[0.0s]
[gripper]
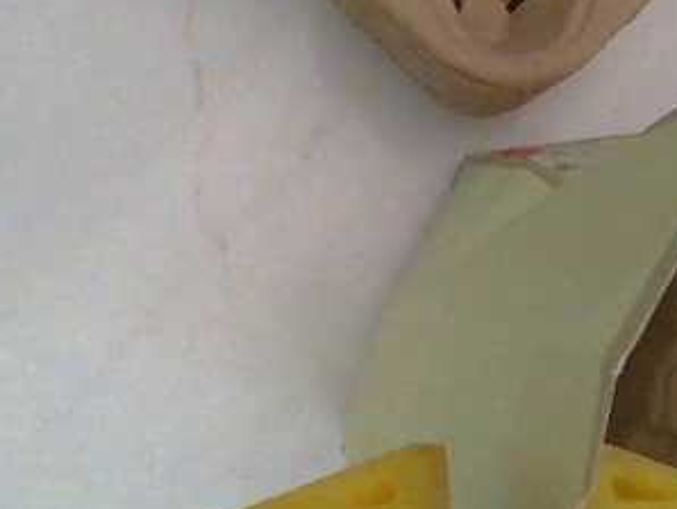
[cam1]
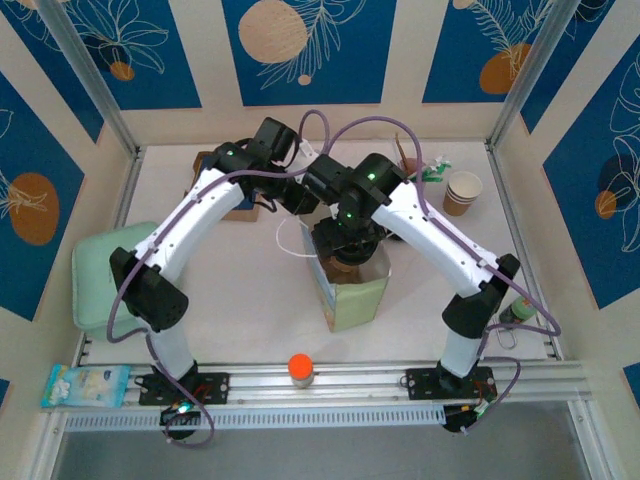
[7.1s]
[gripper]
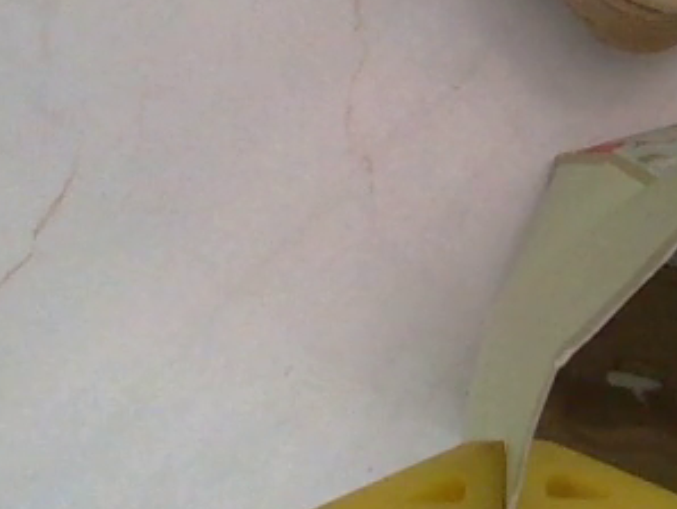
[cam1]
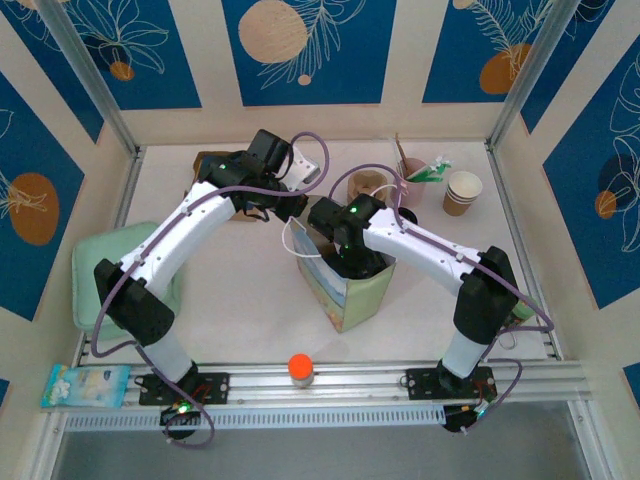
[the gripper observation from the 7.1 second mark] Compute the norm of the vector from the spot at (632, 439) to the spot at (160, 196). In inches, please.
7.5

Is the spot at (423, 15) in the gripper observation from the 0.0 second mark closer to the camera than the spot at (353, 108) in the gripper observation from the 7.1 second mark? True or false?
True.

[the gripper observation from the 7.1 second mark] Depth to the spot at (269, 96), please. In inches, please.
13.4

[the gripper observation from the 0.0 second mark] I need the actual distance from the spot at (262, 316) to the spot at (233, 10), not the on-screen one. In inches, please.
4.6

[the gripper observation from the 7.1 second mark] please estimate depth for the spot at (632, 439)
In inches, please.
11.7

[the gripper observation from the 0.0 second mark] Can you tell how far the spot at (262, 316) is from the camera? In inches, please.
13.4

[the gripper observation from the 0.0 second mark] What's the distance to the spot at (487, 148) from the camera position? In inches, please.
13.6

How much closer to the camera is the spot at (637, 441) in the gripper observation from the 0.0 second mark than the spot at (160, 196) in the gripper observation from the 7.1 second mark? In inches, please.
1.8

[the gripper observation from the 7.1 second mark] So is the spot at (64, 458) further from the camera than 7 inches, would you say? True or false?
True.

